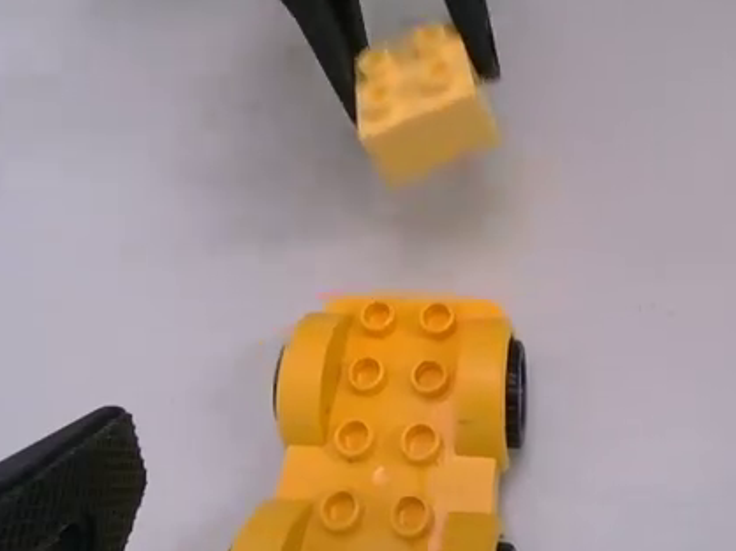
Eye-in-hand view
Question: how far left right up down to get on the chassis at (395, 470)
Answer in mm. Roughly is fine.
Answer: left 18 mm, down 54 mm

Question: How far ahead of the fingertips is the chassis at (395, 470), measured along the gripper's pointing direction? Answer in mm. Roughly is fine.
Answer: 43 mm

